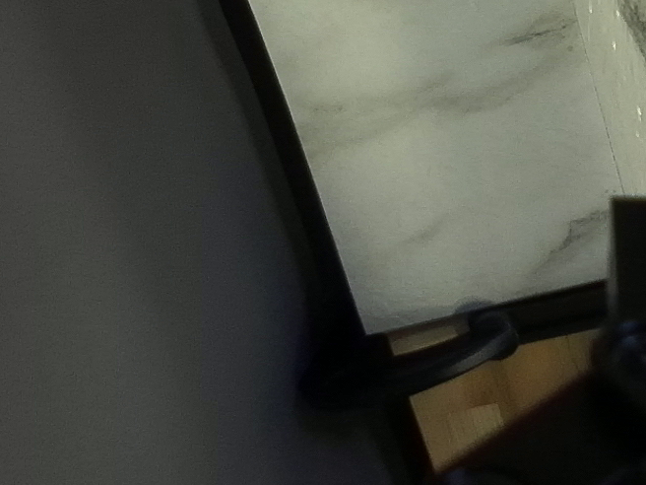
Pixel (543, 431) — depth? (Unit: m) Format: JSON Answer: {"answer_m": 0.104}
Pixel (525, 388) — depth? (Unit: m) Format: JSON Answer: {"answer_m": 0.606}
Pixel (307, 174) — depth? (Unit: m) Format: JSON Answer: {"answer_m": 0.577}
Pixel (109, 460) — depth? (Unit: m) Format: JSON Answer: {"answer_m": 0.434}
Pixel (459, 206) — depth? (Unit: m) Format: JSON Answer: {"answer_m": 0.566}
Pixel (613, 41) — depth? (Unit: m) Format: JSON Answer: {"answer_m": 0.512}
